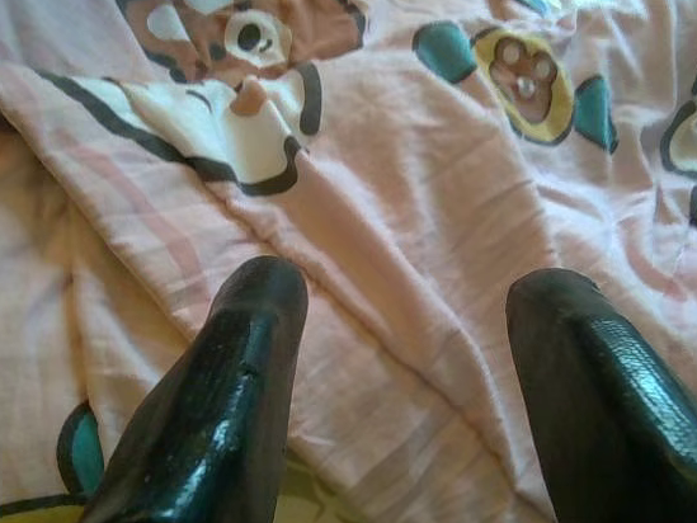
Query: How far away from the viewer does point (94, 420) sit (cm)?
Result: 17.2 centimeters.
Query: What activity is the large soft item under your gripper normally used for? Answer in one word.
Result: Sleeping
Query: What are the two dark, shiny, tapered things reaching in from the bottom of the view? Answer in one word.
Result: Fingers
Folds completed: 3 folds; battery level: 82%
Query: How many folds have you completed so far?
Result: 3 folds
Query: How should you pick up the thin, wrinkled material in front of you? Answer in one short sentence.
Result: Pinch a raised fold gently between your fingers and lift slowly so it doesn't snag.
